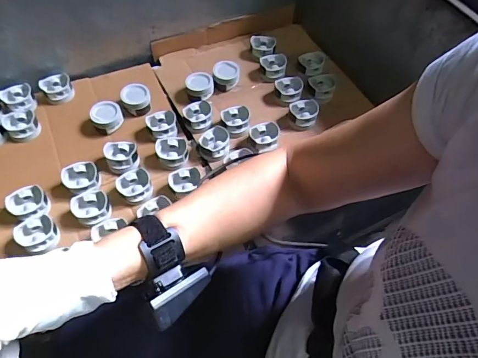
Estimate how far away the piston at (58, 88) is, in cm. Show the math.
Edges: (39, 89), (69, 77)
Real size: about 8.7 cm
Size in pixels = sqrt((69 - 39)^2 + (89 - 77)^2) = 32 px
Focal length: about 380 px
Distance = focal length * real size / size in pixels = 380 * 8.7 / 32 = 103.3 cm
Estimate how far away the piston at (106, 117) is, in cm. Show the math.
Edges: (89, 117), (123, 117)
Real size: about 8.8 cm
Size in pixels = 123 - 89 = 34 px
Distance = focal length * real size / size in pixels = 380 * 8.8 / 34 = 98.4 cm
